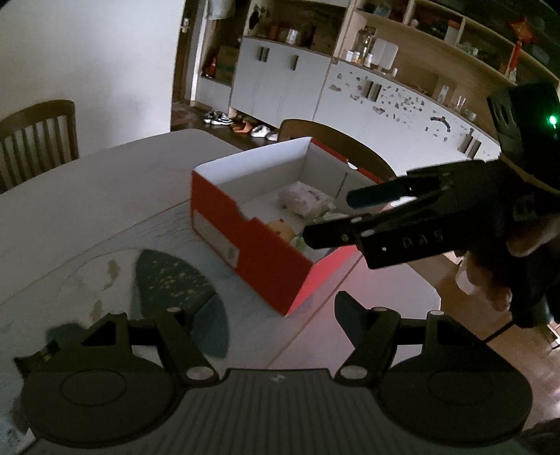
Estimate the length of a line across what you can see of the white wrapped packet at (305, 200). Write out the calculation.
Physical span ≈ 5.9 cm
Opposite edges: (297, 215), (314, 187)
Span in the image = sqrt((314 - 297)^2 + (215 - 187)^2) = 33 px
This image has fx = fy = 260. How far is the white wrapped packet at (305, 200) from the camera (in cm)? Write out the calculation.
Distance from the camera = focal length * physical span / span in the image = 260 * 5.9 / 33 = 46.5 cm
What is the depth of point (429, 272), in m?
1.649
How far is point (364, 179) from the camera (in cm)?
46.3
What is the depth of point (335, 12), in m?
1.646
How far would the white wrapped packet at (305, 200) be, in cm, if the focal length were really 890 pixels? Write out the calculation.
Distance from the camera = focal length * physical span / span in the image = 890 * 5.9 / 33 = 159.1 cm
